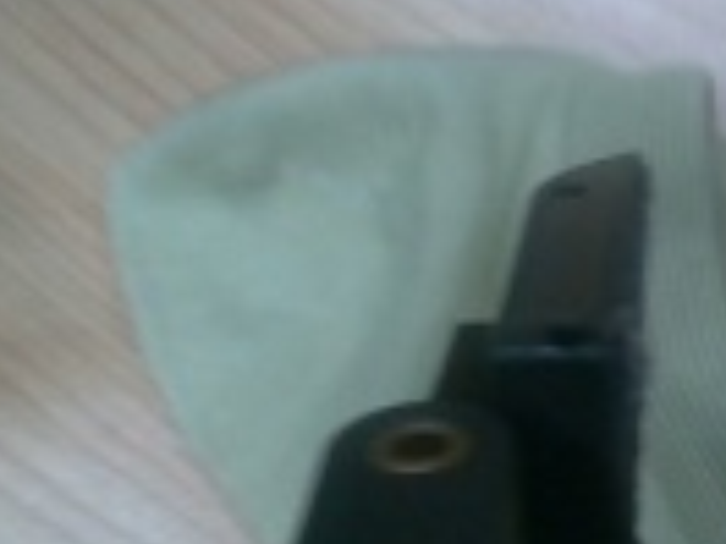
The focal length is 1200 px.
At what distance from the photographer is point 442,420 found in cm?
7.6

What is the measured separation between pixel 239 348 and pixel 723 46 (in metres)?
0.078

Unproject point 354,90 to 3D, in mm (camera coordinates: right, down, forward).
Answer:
(0, -25, 171)

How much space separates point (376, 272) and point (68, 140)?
4.9 cm

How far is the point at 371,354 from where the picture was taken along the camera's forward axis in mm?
159

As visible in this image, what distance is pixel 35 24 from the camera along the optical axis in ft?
0.611

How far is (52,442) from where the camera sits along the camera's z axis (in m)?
0.169

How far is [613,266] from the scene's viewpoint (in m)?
0.084

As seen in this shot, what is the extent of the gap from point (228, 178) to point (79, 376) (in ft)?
0.105

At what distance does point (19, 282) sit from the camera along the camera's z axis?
176mm

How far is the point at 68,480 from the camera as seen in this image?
168 mm

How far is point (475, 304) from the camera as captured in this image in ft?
0.512

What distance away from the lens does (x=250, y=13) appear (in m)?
0.180

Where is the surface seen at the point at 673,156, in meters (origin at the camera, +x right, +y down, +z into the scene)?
(0.042, -0.016, 0.158)

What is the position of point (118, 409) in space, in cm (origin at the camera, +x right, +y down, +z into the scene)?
(-3.0, 1.8, 16.9)
